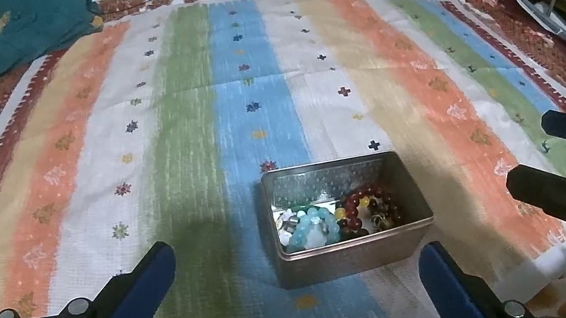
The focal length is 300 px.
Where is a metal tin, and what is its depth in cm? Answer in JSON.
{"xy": [322, 182], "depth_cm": 31.0}
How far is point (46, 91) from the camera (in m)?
0.469
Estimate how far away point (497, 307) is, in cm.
6.3
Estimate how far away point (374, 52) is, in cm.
54.7
